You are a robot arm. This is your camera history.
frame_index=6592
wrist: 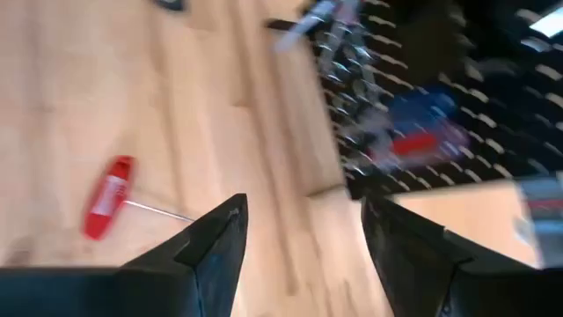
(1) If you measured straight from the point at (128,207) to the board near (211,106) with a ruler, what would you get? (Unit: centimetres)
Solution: 14.6
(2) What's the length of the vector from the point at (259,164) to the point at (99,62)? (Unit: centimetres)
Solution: 20.3
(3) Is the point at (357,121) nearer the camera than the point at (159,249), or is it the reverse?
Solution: point at (159,249)
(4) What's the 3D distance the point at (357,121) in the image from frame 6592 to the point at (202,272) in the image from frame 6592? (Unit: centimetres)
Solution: 34.0
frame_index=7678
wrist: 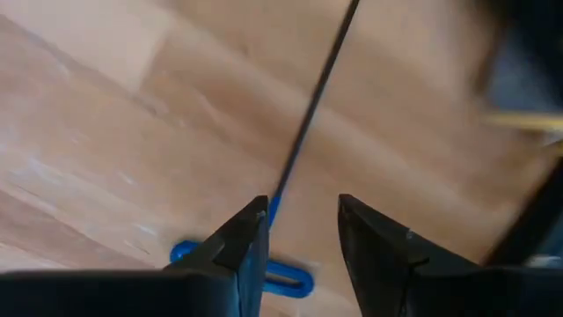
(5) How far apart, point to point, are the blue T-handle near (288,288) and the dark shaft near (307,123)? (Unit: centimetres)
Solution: 9.4
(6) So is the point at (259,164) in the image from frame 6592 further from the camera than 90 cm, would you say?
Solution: No
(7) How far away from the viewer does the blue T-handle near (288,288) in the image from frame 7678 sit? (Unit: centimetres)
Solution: 16.3
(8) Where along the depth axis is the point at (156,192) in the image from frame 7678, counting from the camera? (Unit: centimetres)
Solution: 14.6
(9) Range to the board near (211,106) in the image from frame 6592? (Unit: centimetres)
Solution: 34.6
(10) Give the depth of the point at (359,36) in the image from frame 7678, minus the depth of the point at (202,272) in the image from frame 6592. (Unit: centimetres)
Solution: 8.7
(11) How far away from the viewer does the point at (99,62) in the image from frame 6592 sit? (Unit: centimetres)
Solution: 28.3
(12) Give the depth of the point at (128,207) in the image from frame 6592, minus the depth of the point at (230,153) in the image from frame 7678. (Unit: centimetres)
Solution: 12.3
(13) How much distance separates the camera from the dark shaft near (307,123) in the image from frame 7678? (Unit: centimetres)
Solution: 15.1
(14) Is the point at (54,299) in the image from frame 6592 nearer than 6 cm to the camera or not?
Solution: Yes
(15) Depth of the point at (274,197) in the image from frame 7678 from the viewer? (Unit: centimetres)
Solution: 15.6
